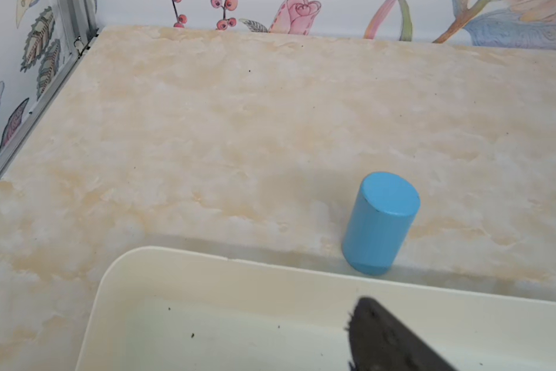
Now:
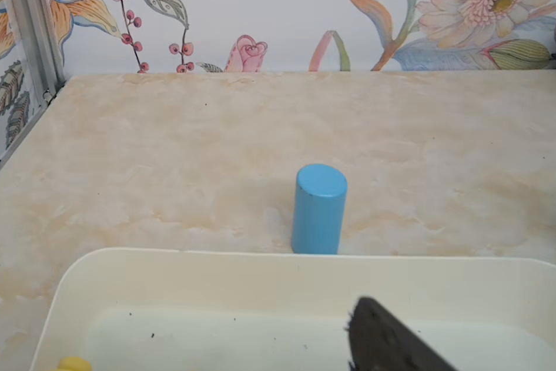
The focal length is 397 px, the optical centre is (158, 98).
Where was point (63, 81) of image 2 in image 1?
[96, 29]
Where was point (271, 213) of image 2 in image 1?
[319, 207]
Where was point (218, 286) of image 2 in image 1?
[264, 295]
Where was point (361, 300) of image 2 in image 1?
on the gripper
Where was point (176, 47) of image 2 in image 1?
[218, 1]
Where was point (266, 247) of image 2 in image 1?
[314, 247]
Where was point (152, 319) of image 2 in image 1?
[192, 317]
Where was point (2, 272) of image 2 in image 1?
[37, 247]
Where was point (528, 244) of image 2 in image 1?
out of view
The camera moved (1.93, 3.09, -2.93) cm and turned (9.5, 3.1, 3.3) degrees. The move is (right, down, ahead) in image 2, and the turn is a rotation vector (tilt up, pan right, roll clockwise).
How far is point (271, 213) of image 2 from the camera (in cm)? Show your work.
Same point in image 1: (319, 207)
Lens distortion: small, but non-square pixels can throw off triangulation
Estimated depth ≈ 30.4 cm
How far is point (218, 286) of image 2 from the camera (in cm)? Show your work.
Same point in image 1: (264, 295)
Lens distortion: small, but non-square pixels can throw off triangulation
Estimated depth ≈ 23.4 cm
